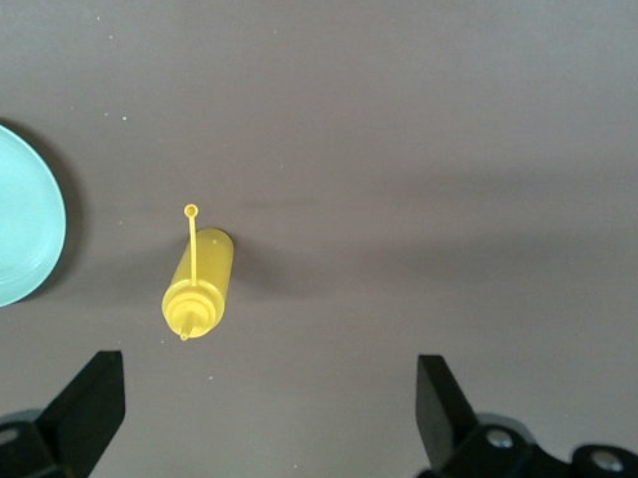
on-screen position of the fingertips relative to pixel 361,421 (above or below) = above
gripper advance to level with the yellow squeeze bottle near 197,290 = 0.209 metres
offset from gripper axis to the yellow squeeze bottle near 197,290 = left by 0.071 metres, down by 0.045 metres
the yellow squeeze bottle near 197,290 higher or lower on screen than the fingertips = higher
